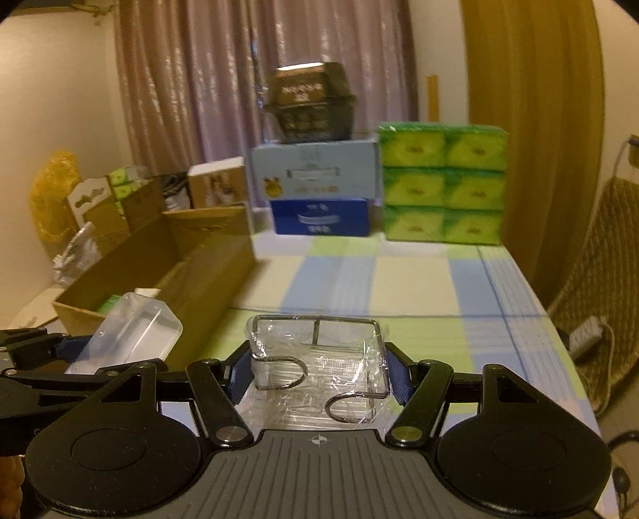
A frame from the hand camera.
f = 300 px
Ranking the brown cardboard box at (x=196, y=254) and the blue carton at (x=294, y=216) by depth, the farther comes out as the blue carton.
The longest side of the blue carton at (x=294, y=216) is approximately 22.2 centimetres.
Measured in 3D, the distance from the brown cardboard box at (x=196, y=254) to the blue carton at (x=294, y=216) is 32.7 centimetres.
